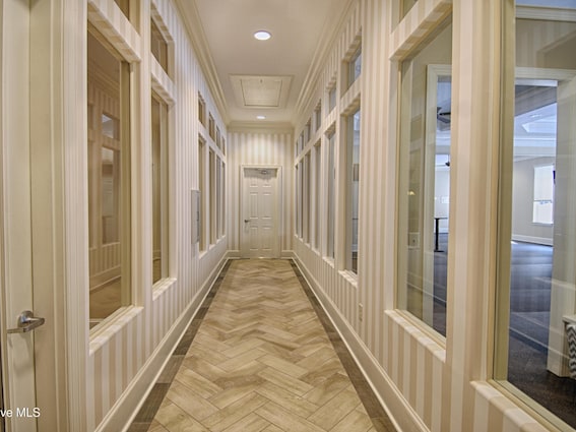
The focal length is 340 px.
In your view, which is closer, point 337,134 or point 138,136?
point 138,136

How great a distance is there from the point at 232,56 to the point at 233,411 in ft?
14.5

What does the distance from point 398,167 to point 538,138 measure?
3.05 ft

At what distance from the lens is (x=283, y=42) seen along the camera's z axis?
4.44 m

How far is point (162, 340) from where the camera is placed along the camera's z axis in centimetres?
288

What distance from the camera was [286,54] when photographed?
189 inches

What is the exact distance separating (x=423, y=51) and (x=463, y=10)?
0.71m

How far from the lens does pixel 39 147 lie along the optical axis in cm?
140

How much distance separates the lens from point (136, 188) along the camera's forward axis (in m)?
2.32

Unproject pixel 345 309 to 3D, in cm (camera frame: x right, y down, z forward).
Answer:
(59, 95, 354)

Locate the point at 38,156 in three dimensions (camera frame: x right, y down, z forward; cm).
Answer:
(-105, -25, 141)

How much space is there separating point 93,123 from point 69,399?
1529 mm

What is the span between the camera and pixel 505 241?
144 centimetres

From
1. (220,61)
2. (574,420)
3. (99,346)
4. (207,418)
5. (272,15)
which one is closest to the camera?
(574,420)

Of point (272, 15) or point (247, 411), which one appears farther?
point (272, 15)

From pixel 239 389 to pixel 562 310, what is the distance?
211 cm

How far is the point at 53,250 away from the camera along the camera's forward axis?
1.42 m

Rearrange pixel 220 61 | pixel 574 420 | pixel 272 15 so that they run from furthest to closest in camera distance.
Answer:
pixel 220 61, pixel 272 15, pixel 574 420

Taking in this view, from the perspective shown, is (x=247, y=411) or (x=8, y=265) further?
(x=247, y=411)

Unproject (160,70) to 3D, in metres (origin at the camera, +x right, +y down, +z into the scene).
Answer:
(-1.06, -1.20, 2.80)

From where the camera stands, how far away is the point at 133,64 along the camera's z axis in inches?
90.8

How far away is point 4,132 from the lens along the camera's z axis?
1.28 m

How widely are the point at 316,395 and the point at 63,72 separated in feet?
8.11
